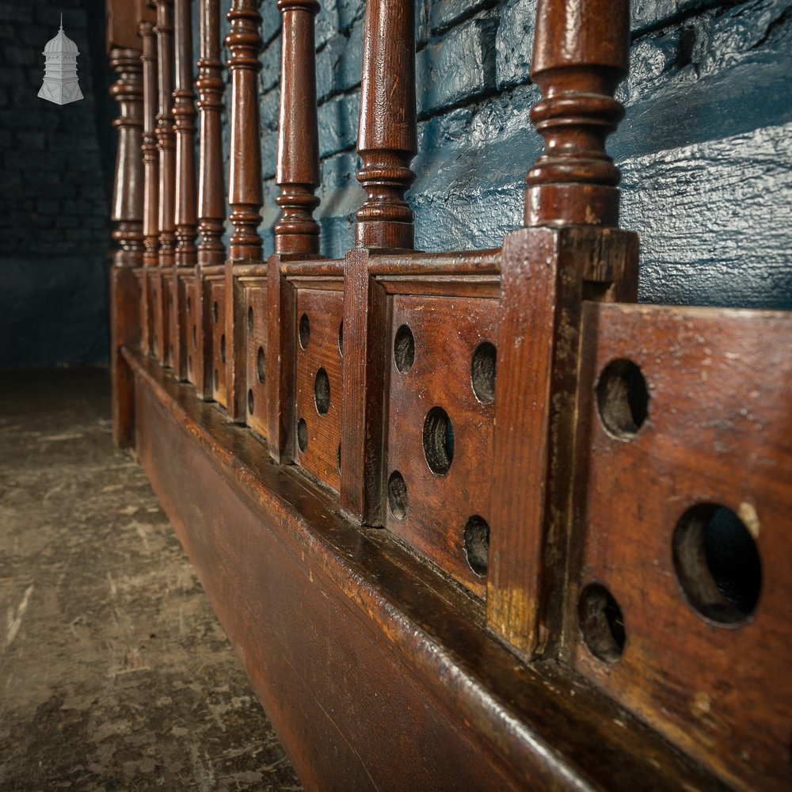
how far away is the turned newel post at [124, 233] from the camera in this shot approx. 1.80 metres
